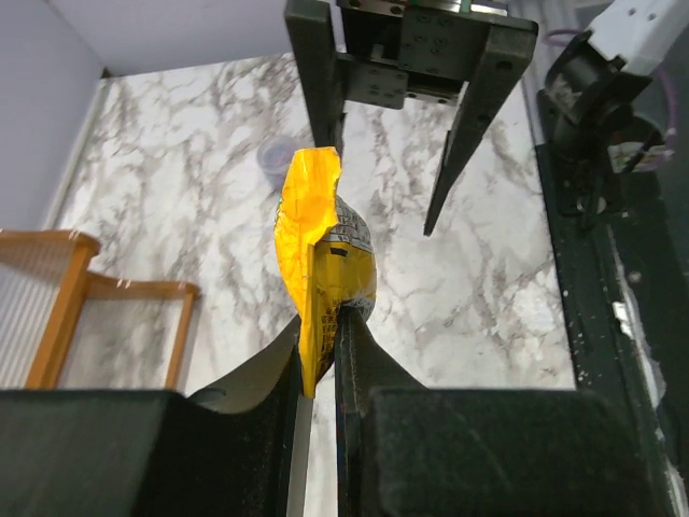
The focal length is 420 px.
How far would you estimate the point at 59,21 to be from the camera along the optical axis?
714 millimetres

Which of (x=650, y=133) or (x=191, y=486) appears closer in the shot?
(x=191, y=486)

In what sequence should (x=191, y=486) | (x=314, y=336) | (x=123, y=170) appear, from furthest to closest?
1. (x=123, y=170)
2. (x=314, y=336)
3. (x=191, y=486)

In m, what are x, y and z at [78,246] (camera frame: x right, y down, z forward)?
(-0.266, -0.018, 0.412)

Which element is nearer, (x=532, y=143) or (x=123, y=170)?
(x=532, y=143)

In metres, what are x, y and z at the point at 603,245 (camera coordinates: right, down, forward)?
(0.292, -0.022, 0.479)

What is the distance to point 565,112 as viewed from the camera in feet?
1.472

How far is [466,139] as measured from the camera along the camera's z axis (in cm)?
22.8

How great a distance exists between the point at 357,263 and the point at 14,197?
70.8cm

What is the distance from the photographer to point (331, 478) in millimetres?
433

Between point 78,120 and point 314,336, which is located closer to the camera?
point 314,336

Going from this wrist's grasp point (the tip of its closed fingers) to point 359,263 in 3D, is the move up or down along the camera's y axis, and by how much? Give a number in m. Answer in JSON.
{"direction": "up", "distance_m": 0.019}

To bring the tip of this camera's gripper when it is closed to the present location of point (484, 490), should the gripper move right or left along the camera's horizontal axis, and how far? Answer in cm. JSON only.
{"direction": "right", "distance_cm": 1.7}

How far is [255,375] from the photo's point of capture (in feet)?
0.280

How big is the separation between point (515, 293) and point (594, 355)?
0.331ft

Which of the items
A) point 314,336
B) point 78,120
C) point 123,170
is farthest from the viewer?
point 78,120

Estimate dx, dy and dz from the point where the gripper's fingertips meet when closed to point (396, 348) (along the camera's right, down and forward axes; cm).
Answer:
(6.2, 7.6, 32.8)

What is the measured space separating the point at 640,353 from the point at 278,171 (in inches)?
18.17

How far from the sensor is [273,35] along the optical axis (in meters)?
0.734

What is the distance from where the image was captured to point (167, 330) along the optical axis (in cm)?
54.0

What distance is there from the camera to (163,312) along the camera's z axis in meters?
0.552

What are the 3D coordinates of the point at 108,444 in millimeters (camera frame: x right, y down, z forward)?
(-18, 13, 31)

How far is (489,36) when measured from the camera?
18.4 cm

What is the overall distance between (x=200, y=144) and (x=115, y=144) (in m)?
0.163

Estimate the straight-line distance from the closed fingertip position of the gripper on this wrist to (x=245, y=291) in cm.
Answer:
41.3

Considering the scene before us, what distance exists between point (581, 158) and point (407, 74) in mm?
376

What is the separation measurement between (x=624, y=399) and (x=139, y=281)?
0.598m
